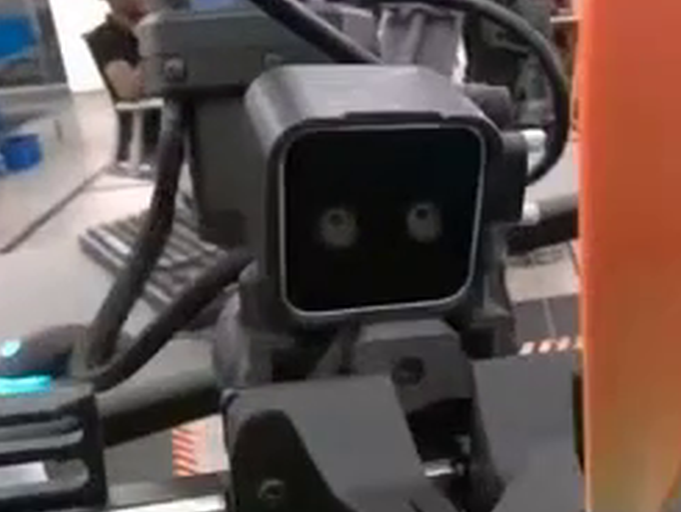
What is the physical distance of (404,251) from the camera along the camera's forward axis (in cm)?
20.2

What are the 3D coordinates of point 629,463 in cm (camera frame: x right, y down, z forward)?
(2.4, 1.7, 7.1)

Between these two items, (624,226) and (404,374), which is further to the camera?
(404,374)

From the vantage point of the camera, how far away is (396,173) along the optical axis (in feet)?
0.636

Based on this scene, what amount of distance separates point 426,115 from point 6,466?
0.106m

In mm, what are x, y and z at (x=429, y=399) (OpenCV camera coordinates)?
(19, 31, 193)

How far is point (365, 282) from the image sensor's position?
0.666ft

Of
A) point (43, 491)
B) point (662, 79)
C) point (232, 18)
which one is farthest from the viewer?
point (232, 18)

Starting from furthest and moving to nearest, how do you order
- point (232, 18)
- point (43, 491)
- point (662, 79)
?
point (232, 18) > point (43, 491) > point (662, 79)

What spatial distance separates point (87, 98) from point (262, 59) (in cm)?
585.4

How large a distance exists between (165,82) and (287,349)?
9.2cm

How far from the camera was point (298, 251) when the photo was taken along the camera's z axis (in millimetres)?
197

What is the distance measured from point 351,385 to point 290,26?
110 millimetres

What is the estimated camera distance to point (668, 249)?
0.059m

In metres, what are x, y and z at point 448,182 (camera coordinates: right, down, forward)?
(0.024, -0.016, 0.197)

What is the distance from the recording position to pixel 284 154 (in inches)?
7.34

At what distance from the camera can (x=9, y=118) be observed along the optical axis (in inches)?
222.27

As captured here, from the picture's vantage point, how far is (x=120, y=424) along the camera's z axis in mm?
839

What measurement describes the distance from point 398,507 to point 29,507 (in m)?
0.076

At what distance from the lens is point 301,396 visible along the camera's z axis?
0.547 ft

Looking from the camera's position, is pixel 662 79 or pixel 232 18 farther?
pixel 232 18
